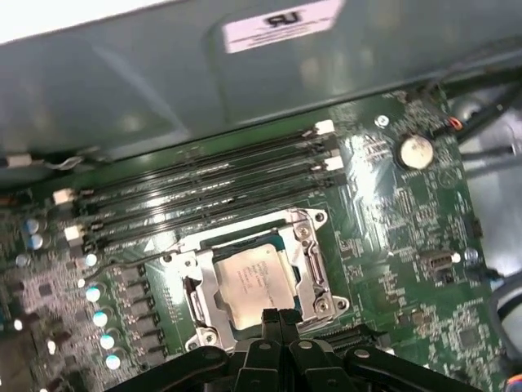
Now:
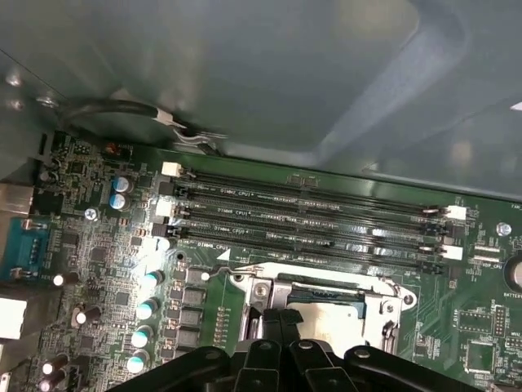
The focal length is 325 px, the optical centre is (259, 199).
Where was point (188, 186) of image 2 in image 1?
[90, 202]
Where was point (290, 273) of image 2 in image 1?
[209, 237]
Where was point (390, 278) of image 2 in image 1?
[295, 206]
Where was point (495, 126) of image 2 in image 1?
[249, 64]
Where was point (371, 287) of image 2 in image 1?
[283, 221]
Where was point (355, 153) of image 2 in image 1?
[198, 119]
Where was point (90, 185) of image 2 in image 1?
[10, 237]
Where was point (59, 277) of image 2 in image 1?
[18, 322]
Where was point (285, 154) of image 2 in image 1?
[158, 140]
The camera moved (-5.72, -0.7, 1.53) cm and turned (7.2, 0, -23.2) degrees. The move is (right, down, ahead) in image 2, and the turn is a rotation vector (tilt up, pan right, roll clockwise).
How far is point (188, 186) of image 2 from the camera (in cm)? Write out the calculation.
In image 1: (90, 202)
Lens distortion: small
Corrected for the turn = (90, 202) rotated by (-7.2, 0, 23.2) degrees = (95, 175)
Parallax in x = 95 - 188 = -93 px
Pixels from centre = 95 - 259 = -164 px
Depth = (focal length * move right - pixels from centre * move ahead) / parallax = (325 * (-5.72) - (-164) * 1.53) / (-93) = (-1859 - (-250.92)) / (-93) = -1608.08 / (-93) = 17.3 cm
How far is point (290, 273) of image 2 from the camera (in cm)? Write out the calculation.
In image 1: (209, 237)
Lens distortion: small
Corrected for the turn = (209, 237) rotated by (-7.2, 0, 23.2) degrees = (189, 255)
Parallax in x = 189 - 290 = -101 px
Pixels from centre = 189 - 259 = -70 px
Depth = (focal length * move right - pixels from centre * move ahead) / parallax = (325 * (-5.72) - (-70) * 1.53) / (-101) = (-1859 - (-107.1)) / (-101) = -1751.9 / (-101) = 17.3 cm
